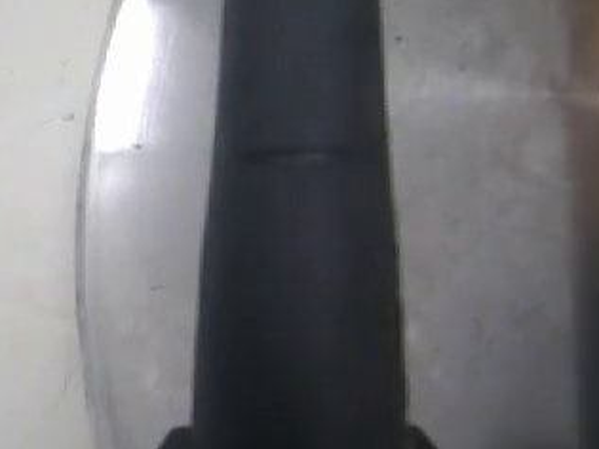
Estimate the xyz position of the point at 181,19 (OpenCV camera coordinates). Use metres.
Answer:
(-0.023, -0.039, 0.180)

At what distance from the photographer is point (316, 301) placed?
83mm

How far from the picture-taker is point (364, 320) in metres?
0.08

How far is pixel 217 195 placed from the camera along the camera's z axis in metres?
0.09

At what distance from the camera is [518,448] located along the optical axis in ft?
0.41

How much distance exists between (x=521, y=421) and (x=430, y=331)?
0.02 metres

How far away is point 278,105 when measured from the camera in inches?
3.57

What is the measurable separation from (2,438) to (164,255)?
0.300ft

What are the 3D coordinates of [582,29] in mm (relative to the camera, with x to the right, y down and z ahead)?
(39, -27, 129)

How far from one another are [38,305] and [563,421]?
150 mm

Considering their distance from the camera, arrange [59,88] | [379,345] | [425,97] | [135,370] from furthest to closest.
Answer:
[59,88], [135,370], [425,97], [379,345]

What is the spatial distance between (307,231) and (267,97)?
15 mm

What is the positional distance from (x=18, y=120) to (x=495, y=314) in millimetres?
173

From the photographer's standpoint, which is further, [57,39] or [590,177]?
[57,39]

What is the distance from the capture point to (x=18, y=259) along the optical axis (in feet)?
0.81

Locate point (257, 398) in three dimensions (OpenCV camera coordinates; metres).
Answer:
(-0.004, 0.015, 0.080)

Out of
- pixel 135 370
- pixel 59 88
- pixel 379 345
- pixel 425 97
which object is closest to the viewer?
pixel 379 345

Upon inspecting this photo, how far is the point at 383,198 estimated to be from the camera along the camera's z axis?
9.2cm

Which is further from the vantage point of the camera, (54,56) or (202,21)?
(54,56)

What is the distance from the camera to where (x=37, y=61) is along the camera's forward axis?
0.854 ft

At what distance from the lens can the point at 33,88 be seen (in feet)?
0.85

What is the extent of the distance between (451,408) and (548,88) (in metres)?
0.05

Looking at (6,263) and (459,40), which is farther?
(6,263)
